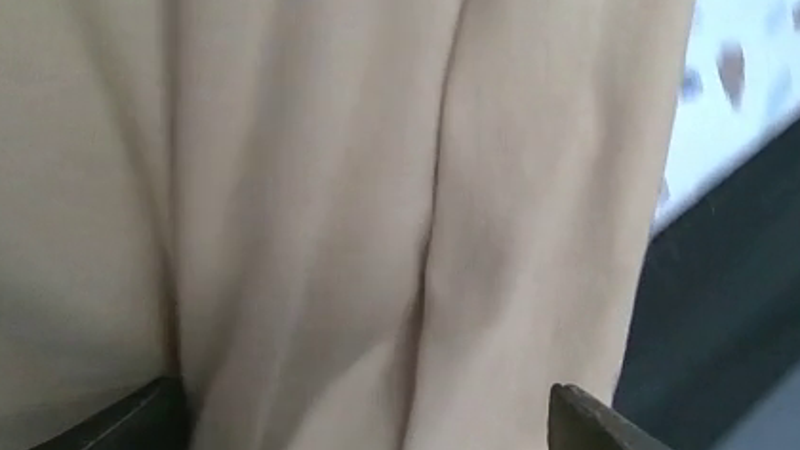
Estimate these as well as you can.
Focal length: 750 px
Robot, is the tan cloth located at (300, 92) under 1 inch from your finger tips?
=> No
